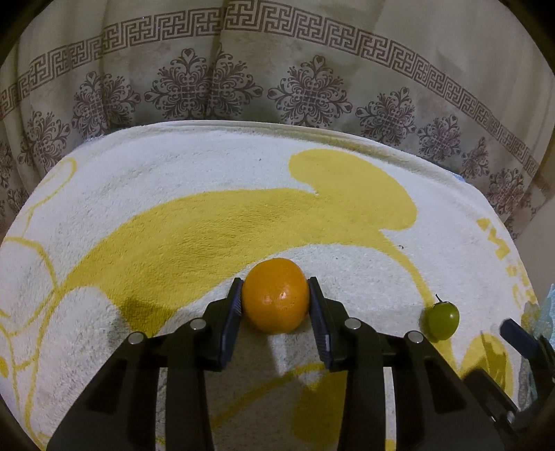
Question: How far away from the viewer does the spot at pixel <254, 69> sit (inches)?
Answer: Approximately 9.5 inches

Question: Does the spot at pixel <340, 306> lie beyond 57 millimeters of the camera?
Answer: Yes

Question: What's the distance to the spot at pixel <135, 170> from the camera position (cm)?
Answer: Approximately 17.0 centimeters

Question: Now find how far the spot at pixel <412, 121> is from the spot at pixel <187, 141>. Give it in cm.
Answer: Approximately 39.3 centimeters

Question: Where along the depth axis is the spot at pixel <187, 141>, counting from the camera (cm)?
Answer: Approximately 21.6 centimeters

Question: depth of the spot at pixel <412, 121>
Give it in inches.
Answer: Approximately 12.2 inches

